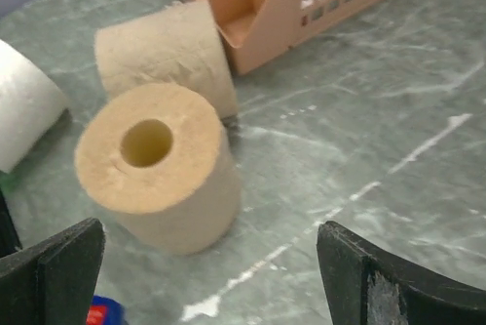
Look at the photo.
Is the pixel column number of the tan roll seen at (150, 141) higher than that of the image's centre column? No.
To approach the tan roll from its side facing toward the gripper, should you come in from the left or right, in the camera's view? Right.
